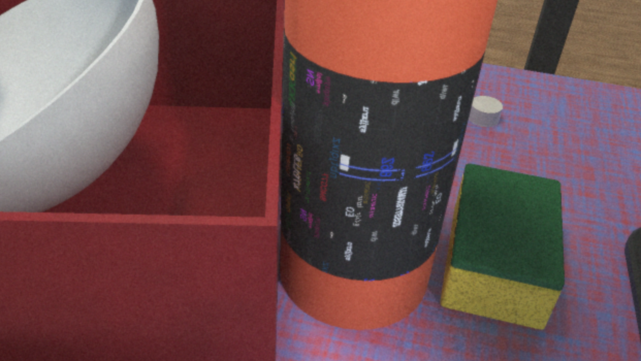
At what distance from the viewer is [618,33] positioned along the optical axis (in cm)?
241.4

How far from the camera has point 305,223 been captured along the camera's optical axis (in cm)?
31.7

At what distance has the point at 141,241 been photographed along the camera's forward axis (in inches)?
9.46

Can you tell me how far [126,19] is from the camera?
0.384 meters

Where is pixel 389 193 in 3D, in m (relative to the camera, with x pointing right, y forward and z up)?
(0.031, 0.288, -0.006)

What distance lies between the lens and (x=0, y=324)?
0.882ft

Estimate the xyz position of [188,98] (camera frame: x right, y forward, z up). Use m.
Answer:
(-0.102, 0.499, 0.063)

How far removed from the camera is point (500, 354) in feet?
1.127

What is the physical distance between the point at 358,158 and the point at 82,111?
0.121 meters

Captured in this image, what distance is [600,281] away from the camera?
1.275ft

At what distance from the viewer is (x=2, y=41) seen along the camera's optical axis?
409 millimetres

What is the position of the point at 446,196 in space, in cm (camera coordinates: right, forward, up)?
(6.1, 31.7, -0.8)

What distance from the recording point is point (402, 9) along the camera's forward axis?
0.233 m
